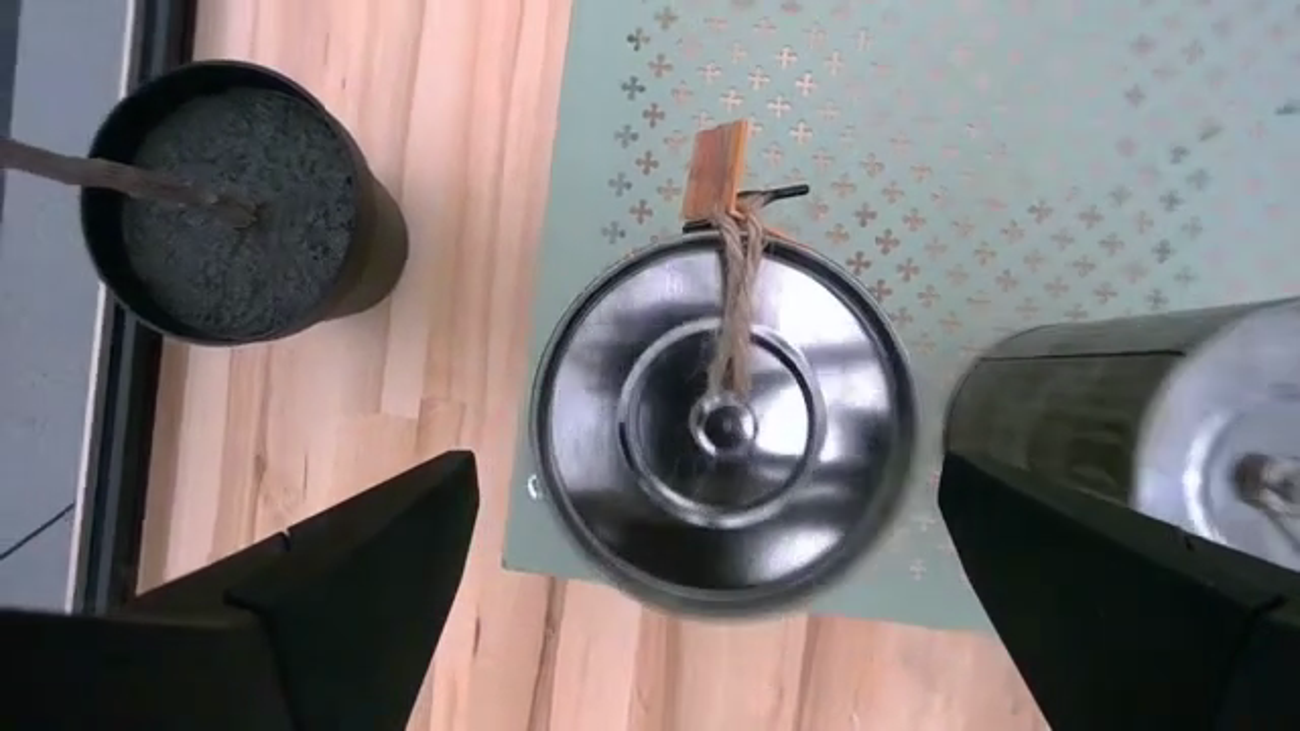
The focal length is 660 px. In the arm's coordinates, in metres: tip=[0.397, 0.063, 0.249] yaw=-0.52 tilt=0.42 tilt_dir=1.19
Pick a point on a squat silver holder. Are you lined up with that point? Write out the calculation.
Squat silver holder: pixel (720, 419)
Spot straight below the gripper: (713, 476)
Offset right in the image ≈ 0.001 m
Offset up in the image ≈ 0.010 m
Image right, in the arm's axes = (cos(yaw), sin(yaw)) = (cos(-0.52), sin(-0.52)) = (0.868, -0.497)
Image up, in the arm's axes = (-sin(yaw), cos(yaw)) = (0.497, 0.868)
Move = offset right · image right + offset up · image up = 0.001 · (0.868, -0.497) + 0.010 · (0.497, 0.868) = (0.006, 0.008) m
New position = tip + move = (0.397, 0.063) + (0.006, 0.008) = (0.403, 0.071) m
Length of the move = √(0.006² + 0.008²) = 0.010 m
Lined up (within 0.02 m)? 0.010 < 0.02, so yes
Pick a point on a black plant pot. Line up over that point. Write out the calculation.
Black plant pot: pixel (240, 197)
Spot straight below the gripper: (713, 476)
Offset right in the image ≈ -0.199 m
Offset up in the image ≈ 0.104 m
Image right, in the arm's axes = (cos(yaw), sin(yaw)) = (cos(-0.52), sin(-0.52)) = (0.868, -0.497)
Image up, in the arm's axes = (-sin(yaw), cos(yaw)) = (0.497, 0.868)
Move = offset right · image right + offset up · image up = -0.199 · (0.868, -0.497) + 0.104 · (0.497, 0.868) = (-0.121, 0.189) m
New position = tip + move = (0.397, 0.063) + (-0.121, 0.189) = (0.276, 0.252) m
Length of the move = √((-0.121)² + 0.189²) = 0.224 m
Lined up to begin with (within 0.02 m)? 0.224 ≥ 0.02, so no
